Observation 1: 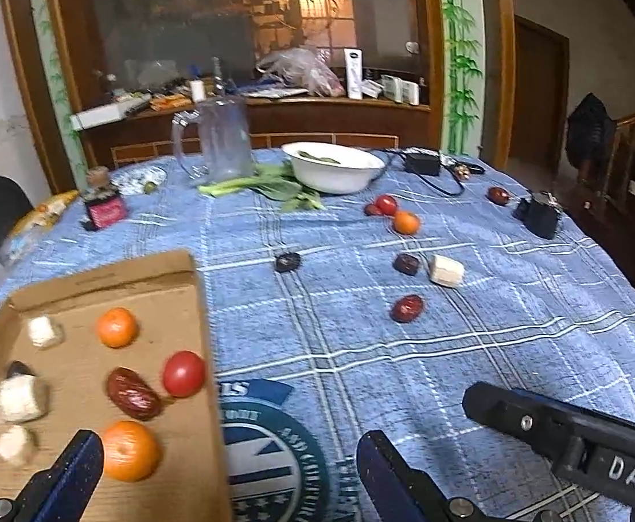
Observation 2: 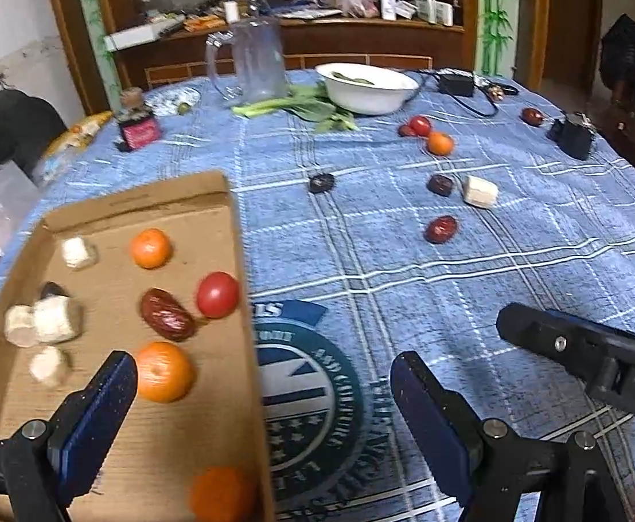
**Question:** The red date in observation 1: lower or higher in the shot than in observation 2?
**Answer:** lower

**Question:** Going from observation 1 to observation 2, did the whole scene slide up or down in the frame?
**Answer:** up

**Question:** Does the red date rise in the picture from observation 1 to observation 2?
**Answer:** yes

